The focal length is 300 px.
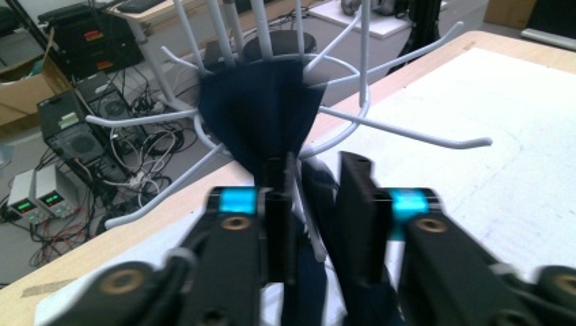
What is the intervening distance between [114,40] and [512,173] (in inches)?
104.04

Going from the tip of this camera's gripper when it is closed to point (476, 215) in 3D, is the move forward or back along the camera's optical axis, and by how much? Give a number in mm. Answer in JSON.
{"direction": "forward", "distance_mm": 210}

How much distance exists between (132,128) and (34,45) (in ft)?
4.429

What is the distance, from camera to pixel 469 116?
43.5 cm

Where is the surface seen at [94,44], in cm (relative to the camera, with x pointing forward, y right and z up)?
(218.1, -144.6, 88.7)

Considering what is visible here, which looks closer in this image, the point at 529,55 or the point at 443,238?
the point at 443,238

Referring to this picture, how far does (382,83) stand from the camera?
544mm

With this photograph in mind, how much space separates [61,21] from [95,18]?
0.206 metres

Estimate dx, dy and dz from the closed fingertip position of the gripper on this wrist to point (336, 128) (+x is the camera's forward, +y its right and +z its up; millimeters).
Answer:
(353, 66, 62)

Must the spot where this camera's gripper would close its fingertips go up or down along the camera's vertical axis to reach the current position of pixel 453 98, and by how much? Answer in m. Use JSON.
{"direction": "up", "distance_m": 0.111}

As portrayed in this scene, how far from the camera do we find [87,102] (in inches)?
53.21

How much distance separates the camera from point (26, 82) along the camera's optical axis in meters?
1.748

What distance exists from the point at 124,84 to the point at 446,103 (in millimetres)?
2263

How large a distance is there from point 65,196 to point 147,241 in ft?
4.107

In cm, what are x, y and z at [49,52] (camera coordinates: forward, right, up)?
(205.7, -167.9, 78.0)

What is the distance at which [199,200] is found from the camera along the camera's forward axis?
41.3 cm

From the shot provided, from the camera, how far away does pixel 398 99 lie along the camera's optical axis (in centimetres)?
48.9

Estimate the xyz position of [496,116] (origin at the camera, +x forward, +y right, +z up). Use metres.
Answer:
(0.426, 0.303, 0.068)

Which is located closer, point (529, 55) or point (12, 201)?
point (529, 55)

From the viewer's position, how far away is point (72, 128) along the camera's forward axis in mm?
1177

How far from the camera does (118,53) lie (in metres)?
2.303

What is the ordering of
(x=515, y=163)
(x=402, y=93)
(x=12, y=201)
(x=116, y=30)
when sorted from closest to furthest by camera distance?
(x=515, y=163), (x=402, y=93), (x=12, y=201), (x=116, y=30)

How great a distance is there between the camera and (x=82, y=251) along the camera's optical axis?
0.396 meters

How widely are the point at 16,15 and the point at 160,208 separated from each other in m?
2.441

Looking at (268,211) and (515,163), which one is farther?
(515,163)

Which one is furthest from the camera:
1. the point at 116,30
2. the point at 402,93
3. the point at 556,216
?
the point at 116,30

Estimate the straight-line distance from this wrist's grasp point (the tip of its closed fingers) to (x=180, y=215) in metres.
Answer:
0.334
